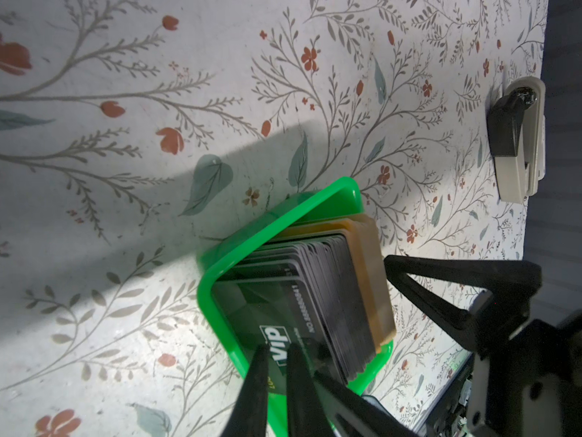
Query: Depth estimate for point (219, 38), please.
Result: About 11.8 centimetres
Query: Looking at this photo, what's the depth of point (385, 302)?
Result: About 15.2 centimetres
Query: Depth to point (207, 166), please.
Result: About 12.4 centimetres
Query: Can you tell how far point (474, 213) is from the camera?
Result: About 33.6 centimetres
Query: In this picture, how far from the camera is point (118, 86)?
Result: About 9.7 centimetres
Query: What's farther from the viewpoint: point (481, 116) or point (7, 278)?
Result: Point (481, 116)
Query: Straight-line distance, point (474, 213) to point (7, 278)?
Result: About 42.7 centimetres
